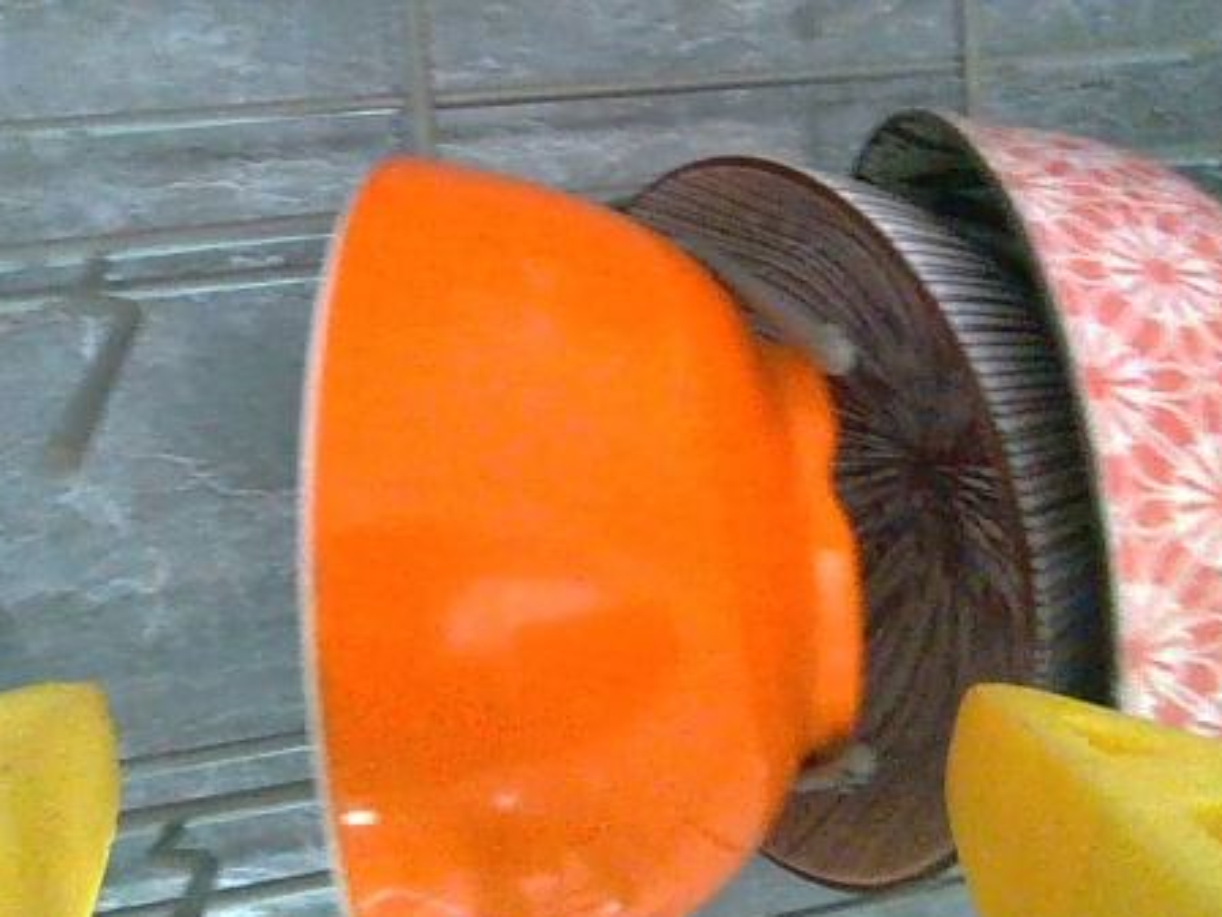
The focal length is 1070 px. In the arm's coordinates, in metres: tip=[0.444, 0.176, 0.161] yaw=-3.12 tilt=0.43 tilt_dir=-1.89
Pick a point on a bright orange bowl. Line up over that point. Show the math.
Bright orange bowl: pixel (551, 564)
Spot straight below the gripper: (524, 698)
Gap right in the image ≈ 0.003 m
Gap up in the image ≈ 0.012 m
Image right, in the arm's axes = (cos(yaw), sin(yaw)) = (cos(-3.12), sin(-3.12)) = (-1.000, -0.022)
Image up, in the arm's axes = (-sin(yaw), cos(yaw)) = (0.022, -1.000)
Move = gap right × image right + gap up × image up = 0.003 × (-1.000, -0.022) + 0.012 × (0.022, -1.000) = (-0.003, -0.012) m
Goal = tip + move = (0.444, 0.176) + (-0.003, -0.012) = (0.441, 0.164) m
Distance to move = √((-0.003)² + (-0.012)²) = 0.012 m
Lined up already (within 0.02 m)? 0.012 < 0.02, so yes
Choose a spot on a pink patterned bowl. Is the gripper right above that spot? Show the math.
Pink patterned bowl: pixel (1204, 458)
Spot straight below the gripper: (524, 698)
Gap right in the image ≈ 0.072 m
Gap up in the image ≈ 0.021 m
Image right, in the arm's axes = (cos(yaw), sin(yaw)) = (cos(-3.12), sin(-3.12)) = (-1.000, -0.022)
Image up, in the arm's axes = (-sin(yaw), cos(yaw)) = (0.022, -1.000)
Move = gap right × image right + gap up × image up = 0.072 × (-1.000, -0.022) + 0.021 × (0.022, -1.000) = (-0.072, -0.023) m
Goal = tip + move = (0.444, 0.176) + (-0.072, -0.023) = (0.372, 0.153) m
Distance to move = √((-0.072)² + (-0.023)²) = 0.076 m
Lined up (within 0.02 m)? 0.076 ≥ 0.02, so no
